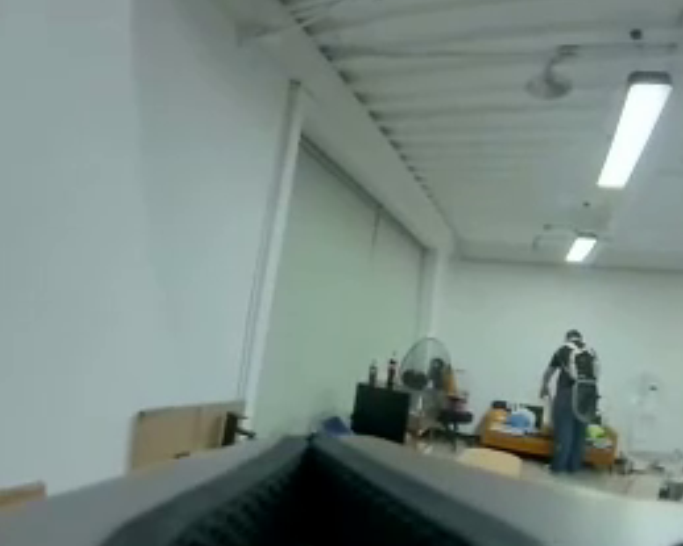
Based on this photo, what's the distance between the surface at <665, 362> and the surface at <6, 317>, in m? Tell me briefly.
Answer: Approximately 6.34 metres.
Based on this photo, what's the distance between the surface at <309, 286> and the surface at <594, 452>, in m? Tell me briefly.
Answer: Approximately 4.05 metres.
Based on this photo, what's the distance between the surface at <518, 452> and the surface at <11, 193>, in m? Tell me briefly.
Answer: Approximately 5.41 metres.
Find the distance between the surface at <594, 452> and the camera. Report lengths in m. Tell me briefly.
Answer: Somewhere near 4.11 metres.
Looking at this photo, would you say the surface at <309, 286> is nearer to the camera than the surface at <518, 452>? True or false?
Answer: True
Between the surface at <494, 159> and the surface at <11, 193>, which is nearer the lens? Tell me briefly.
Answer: The surface at <11, 193> is closer to the camera.
